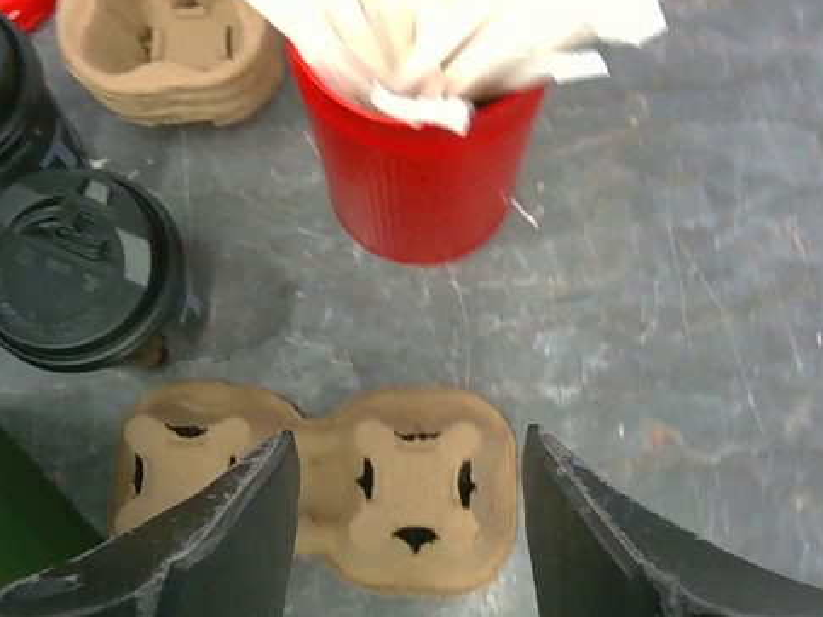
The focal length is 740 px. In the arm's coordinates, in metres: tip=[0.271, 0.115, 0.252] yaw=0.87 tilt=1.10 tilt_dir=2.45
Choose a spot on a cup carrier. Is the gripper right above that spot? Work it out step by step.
Cup carrier: pixel (413, 486)
Spot straight below the gripper: (421, 489)
Offset right in the picture ≈ -0.004 m
Offset up in the picture ≈ 0.002 m
Picture right, in the arm's axes = (cos(yaw), sin(yaw)) = (cos(0.87), sin(0.87)) = (0.645, 0.764)
Picture up, in the arm's axes = (-sin(yaw), cos(yaw)) = (-0.764, 0.645)
Move = offset right · picture right + offset up · picture up = -0.004 · (0.645, 0.764) + 0.002 · (-0.764, 0.645) = (-0.004, -0.002) m
New position = tip + move = (0.271, 0.115) + (-0.004, -0.002) = (0.267, 0.113) m
Length of the move = √((-0.004)² + (-0.002)²) = 0.004 m
Lined up (within 0.02 m)? 0.004 < 0.02, so yes
